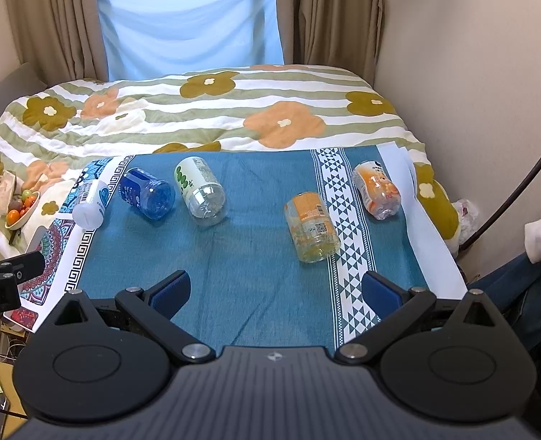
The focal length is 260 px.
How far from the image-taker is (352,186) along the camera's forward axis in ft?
1.532

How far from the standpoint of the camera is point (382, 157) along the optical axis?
0.510 m

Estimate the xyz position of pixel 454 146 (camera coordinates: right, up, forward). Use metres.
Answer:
(0.675, 0.263, 0.785)

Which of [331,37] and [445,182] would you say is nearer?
[445,182]

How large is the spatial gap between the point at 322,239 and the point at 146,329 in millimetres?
287

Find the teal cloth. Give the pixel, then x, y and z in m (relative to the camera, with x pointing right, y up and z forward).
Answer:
[234,276], at (-0.049, -0.078, 0.362)

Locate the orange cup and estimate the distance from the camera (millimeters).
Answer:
(376, 190), 385 millimeters

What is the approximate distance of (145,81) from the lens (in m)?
1.141

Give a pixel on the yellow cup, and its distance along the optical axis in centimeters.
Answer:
[311, 228], 33.9 centimeters

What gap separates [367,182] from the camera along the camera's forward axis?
1.320 ft

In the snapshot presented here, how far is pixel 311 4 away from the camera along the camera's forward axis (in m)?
1.076

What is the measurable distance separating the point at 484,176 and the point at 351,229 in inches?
24.95

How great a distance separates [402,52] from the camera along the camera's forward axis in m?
0.973

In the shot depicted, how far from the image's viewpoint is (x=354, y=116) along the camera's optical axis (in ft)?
3.015

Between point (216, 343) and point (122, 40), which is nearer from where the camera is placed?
point (216, 343)

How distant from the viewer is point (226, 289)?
0.350 m

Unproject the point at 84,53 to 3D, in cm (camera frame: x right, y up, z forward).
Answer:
(-116.0, 100.8, 110.8)

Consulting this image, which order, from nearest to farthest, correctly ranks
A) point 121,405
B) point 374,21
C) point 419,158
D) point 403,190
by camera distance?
point 121,405 < point 403,190 < point 419,158 < point 374,21

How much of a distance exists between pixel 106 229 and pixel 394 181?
0.520 m

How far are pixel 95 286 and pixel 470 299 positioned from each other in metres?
0.447
